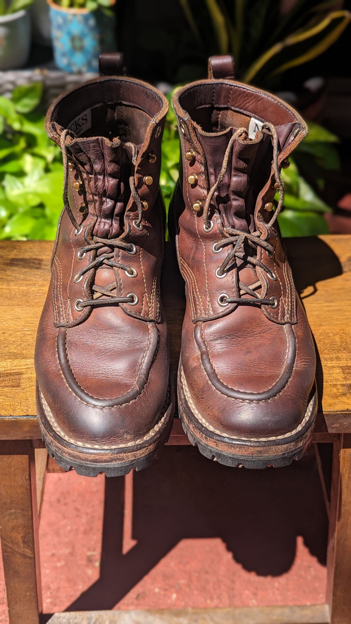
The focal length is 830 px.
What distance separates the pair of brown leather boots from the camera in mm?
718
The brown leather boot located at (106, 283) is how far from the camera in mm?
712
Hey, which is nearer the camera, the lugged rubber sole located at (105, 456) or the point at (4, 357)?
lugged rubber sole located at (105, 456)
Estimate the real-world distance between the lugged rubber sole located at (105, 456) and the brown leather boot located at (106, 283). In mm, please.
152
How far from the camera would you say the point at (96, 215) is in mm?
715
Looking at this photo, what's the depth of the point at (25, 433) in mm?
702
How far off is the point at (279, 357) from whoever took this picture in mm?
683
Give the 3D distance separating the point at (96, 215) and the pair of brown leather boots located at (213, 263). In mm, please.
109
